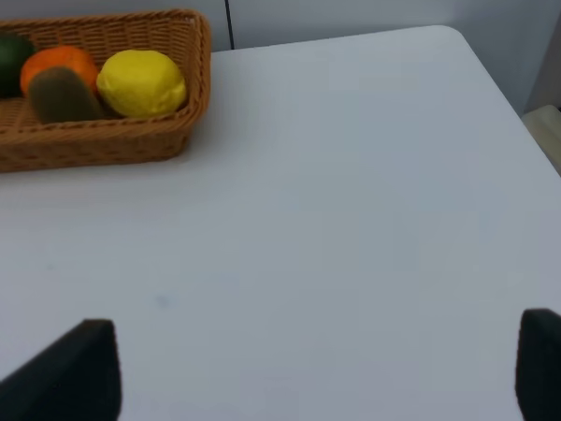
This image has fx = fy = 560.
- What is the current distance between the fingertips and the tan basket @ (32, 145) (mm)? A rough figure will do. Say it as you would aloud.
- Four hundred forty millimetres
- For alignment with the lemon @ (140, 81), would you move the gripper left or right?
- Left
